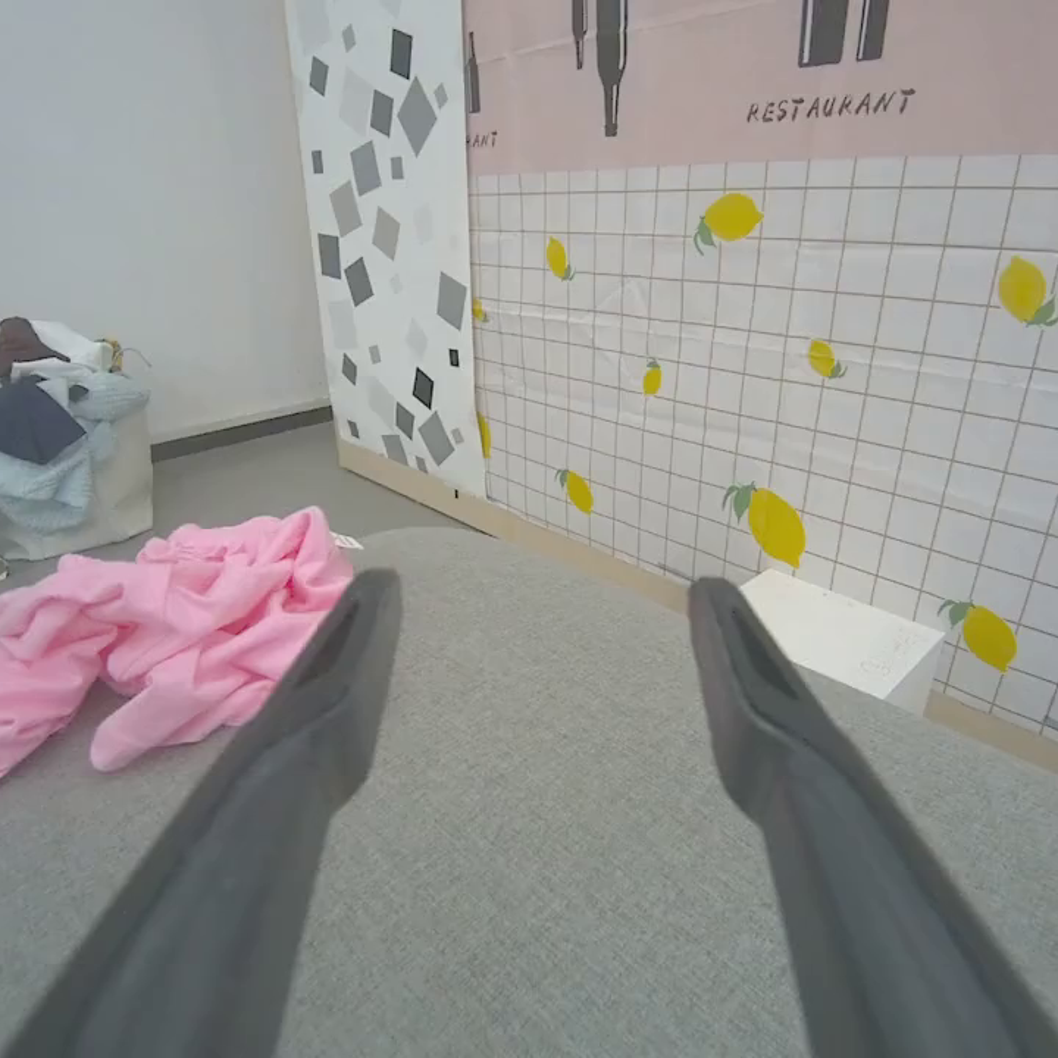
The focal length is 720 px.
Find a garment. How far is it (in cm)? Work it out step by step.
Position in the image: (187, 622)
Endpoints: (96, 560), (144, 751)
Span in the image = sqrt((144 - 96)^2 + (751 - 560)^2) = 197 px
Real span: about 8.7 cm
Depth = focal length * real span / span in the image = 720 * 8.7 / 197 = 31.8 cm
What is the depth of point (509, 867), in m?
0.26
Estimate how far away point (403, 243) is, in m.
1.26
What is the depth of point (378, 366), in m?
1.45
